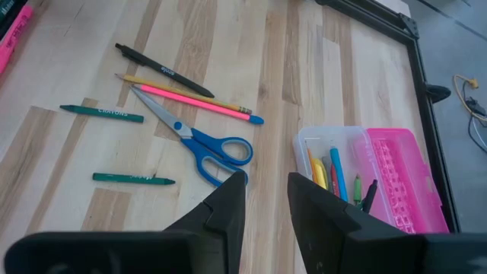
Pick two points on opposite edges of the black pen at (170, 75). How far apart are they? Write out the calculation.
Real size: about 14.4 cm
Endpoints: (115, 45), (213, 98)
Size in pixels = sqrt((213 - 115)^2 + (98 - 45)^2) = 111 px
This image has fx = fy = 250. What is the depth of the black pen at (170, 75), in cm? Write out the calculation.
Depth = focal length * real size / size in pixels = 250 * 14.4 / 111 = 32.4 cm
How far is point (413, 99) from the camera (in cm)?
56.8
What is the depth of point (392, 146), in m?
0.48
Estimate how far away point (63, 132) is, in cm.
27.2
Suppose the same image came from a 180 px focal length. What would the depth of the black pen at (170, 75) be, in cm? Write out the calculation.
Depth = focal length * real size / size in pixels = 180 * 14.4 / 111 = 23.4 cm
